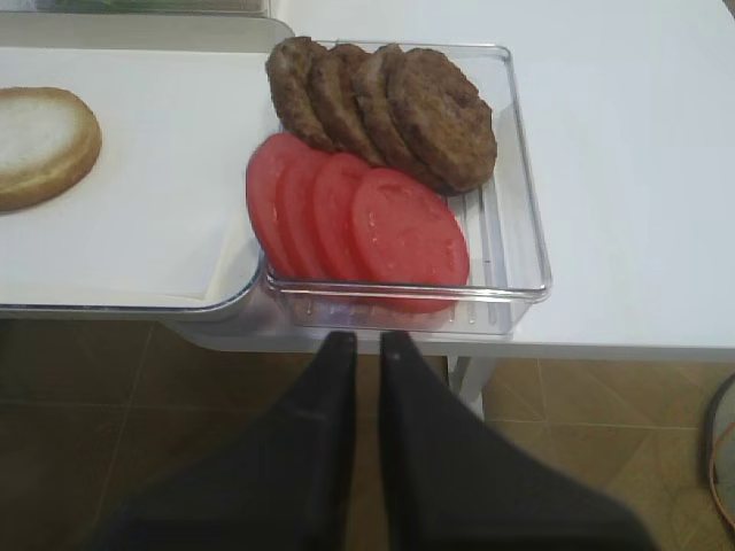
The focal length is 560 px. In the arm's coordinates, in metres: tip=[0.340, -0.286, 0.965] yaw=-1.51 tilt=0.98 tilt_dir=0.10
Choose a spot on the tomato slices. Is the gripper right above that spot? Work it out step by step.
Tomato slices: pixel (358, 224)
Spot straight below the gripper: (387, 511)
Gap right in the picture ≈ -0.011 m
Gap up in the picture ≈ 0.120 m
Picture right, in the arm's axes = (cos(yaw), sin(yaw)) = (cos(-1.51), sin(-1.51)) = (0.061, -0.998)
Picture up, in the arm's axes = (-sin(yaw), cos(yaw)) = (0.998, 0.061)
Move = gap right * picture right + gap up * picture up = -0.011 * (0.061, -0.998) + 0.120 * (0.998, 0.061) = (0.119, 0.018) m
Goal = tip + move = (0.340, -0.286) + (0.119, 0.018) = (0.459, -0.268) m
Distance to move = sqrt(0.119^2 + 0.018^2) = 0.120 m
Lined up (within 0.02 m)? 0.120 >= 0.02, so no
